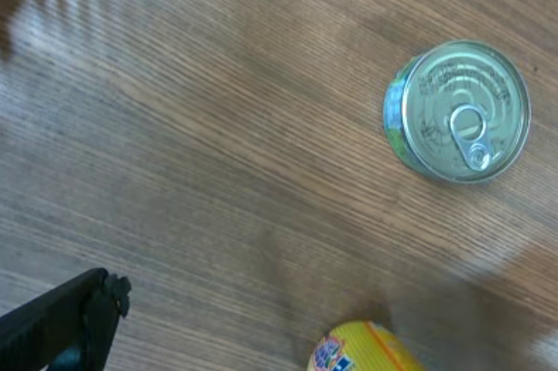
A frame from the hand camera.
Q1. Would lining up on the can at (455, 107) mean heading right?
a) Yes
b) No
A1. a

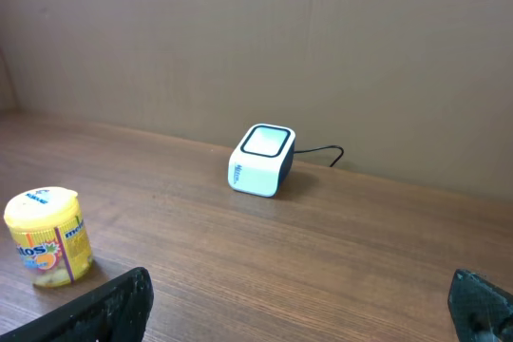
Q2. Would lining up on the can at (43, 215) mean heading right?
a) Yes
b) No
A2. b

